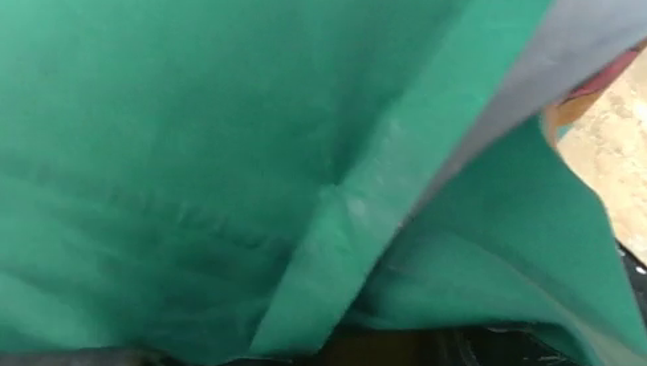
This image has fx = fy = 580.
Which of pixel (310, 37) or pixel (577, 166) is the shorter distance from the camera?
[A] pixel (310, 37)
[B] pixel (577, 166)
A
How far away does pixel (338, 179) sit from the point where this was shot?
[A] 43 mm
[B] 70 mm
B
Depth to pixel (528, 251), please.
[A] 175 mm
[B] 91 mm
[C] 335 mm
B
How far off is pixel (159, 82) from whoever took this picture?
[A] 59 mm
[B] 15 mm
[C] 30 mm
A
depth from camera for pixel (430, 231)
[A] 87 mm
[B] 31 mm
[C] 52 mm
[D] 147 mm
A
